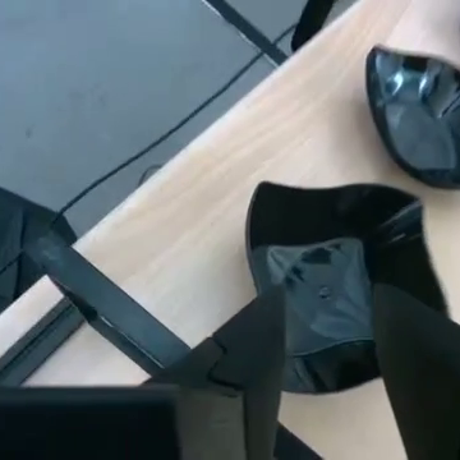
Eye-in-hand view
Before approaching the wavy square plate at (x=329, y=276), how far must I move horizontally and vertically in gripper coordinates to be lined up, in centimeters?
In the tool frame, pointing the fingers straight at the wavy square plate at (x=329, y=276) calls for a shift of 0.6 centimeters to the right and 3.0 centimeters down.
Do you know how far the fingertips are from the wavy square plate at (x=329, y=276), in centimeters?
The wavy square plate at (x=329, y=276) is 8.5 centimeters away.
